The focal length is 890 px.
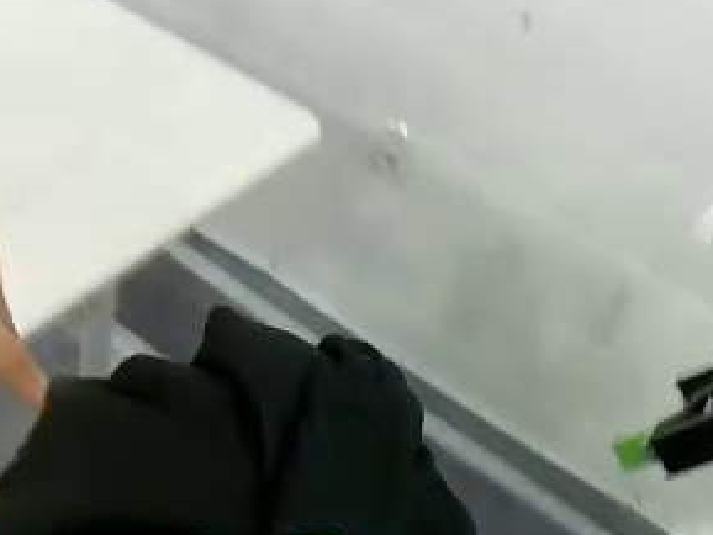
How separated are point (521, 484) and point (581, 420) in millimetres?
224

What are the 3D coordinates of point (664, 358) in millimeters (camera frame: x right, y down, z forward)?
(581, 171, 1606)

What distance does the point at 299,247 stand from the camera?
198.5 cm

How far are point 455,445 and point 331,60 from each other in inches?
34.36

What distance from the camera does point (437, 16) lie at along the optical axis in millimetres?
1524

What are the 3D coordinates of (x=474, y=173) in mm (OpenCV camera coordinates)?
(221, -173, 1641)

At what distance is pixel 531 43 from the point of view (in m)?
1.453

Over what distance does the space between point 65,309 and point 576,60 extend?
95.3 cm

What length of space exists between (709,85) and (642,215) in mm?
272

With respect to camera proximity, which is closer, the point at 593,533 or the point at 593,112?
the point at 593,112

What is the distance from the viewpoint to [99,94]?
43.15 inches

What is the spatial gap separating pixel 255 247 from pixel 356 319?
0.965 ft

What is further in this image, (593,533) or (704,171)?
(593,533)

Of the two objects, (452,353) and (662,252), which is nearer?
(662,252)

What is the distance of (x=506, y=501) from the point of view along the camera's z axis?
1885mm

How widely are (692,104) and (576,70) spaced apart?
0.204 meters

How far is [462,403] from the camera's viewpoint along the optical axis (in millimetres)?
1945

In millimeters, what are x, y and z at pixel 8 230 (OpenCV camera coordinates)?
(-365, -38, 888)

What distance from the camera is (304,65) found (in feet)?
5.671

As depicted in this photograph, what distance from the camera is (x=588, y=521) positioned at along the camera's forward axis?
1.869 meters

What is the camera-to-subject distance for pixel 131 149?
1.036 metres

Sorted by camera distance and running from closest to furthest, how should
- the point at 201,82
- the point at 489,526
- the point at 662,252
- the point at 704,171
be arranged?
the point at 201,82, the point at 704,171, the point at 662,252, the point at 489,526

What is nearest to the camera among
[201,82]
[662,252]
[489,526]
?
[201,82]
